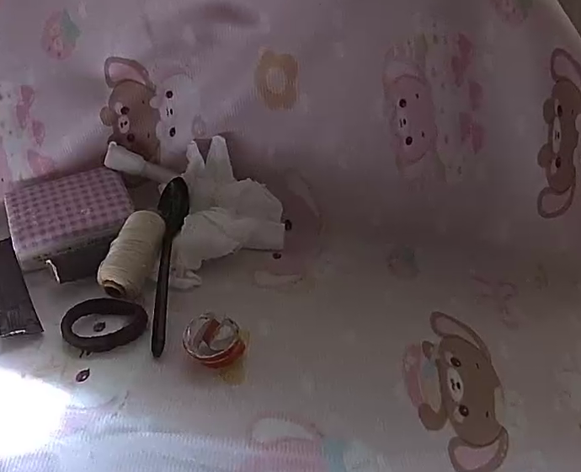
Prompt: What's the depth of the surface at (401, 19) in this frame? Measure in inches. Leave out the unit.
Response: 10.3

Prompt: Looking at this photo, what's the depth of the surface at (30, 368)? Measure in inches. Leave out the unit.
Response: 8.2

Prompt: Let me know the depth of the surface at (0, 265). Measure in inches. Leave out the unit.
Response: 10.7

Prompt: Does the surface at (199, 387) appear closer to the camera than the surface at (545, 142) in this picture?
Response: Yes.

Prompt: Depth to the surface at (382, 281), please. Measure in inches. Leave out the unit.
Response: 11.5

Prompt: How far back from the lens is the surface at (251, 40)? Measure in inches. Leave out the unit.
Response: 10.8

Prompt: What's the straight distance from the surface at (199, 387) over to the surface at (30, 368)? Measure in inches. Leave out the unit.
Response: 3.1

